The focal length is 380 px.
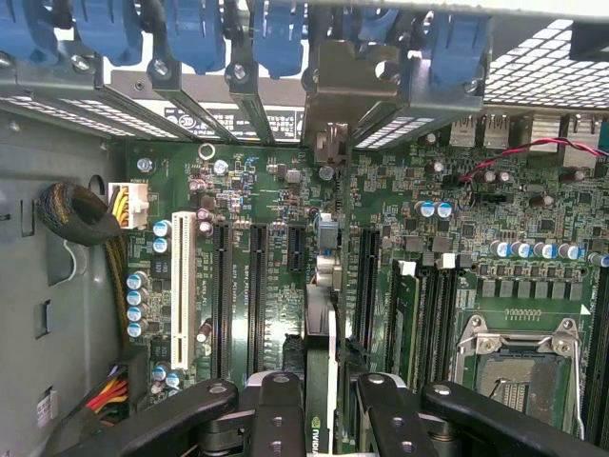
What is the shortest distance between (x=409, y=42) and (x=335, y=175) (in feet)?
0.38

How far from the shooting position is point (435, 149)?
0.680ft

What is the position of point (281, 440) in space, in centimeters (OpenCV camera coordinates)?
(-0.5, 4.3, 7.6)

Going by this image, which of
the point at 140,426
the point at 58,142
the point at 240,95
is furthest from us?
the point at 58,142

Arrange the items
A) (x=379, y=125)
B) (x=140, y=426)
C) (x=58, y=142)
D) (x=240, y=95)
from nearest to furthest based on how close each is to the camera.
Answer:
(x=140, y=426), (x=240, y=95), (x=379, y=125), (x=58, y=142)

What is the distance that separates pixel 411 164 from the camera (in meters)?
0.21

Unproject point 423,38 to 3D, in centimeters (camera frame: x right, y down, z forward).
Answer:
(3.0, -4.8, 9.2)

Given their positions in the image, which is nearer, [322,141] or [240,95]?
[240,95]

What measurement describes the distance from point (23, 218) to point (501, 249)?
0.757 ft

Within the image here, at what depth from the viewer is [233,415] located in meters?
0.09

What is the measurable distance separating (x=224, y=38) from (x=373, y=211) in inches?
5.48

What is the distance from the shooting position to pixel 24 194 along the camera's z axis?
14.0 cm

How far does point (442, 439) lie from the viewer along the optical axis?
0.09 meters

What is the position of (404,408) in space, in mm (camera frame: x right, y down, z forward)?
(24, 42, 90)

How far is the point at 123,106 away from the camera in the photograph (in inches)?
4.72

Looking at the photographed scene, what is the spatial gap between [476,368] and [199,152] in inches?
8.04

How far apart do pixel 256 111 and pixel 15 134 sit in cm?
8.9

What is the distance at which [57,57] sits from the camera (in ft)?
0.30

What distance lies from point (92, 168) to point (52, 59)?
0.10 m

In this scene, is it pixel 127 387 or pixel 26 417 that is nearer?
pixel 26 417

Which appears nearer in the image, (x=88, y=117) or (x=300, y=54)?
(x=300, y=54)

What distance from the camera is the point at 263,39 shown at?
84 mm

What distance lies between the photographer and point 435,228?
0.21 metres
